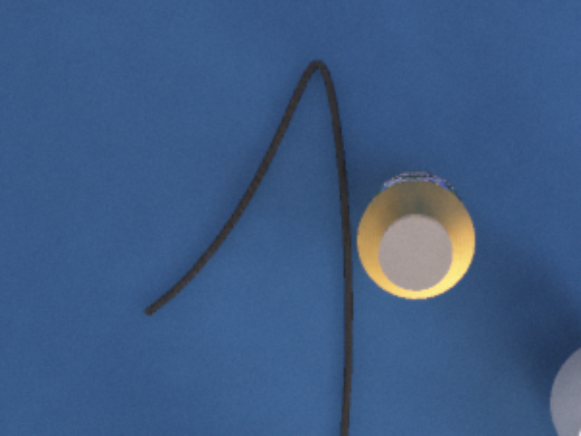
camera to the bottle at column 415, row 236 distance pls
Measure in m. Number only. 0.373
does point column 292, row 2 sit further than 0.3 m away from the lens Yes.
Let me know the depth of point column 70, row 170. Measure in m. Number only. 0.542
